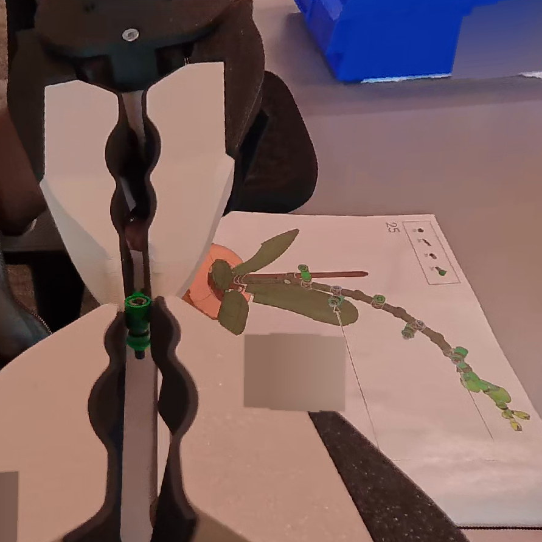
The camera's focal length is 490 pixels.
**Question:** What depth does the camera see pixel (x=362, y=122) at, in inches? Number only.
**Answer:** 17.3

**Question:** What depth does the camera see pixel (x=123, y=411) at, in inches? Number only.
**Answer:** 8.7

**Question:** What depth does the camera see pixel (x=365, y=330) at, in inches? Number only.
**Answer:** 11.1

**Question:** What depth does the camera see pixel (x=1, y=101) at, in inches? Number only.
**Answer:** 71.1

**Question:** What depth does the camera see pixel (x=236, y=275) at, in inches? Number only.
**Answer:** 11.7

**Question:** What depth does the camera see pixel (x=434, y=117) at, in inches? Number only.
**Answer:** 17.9

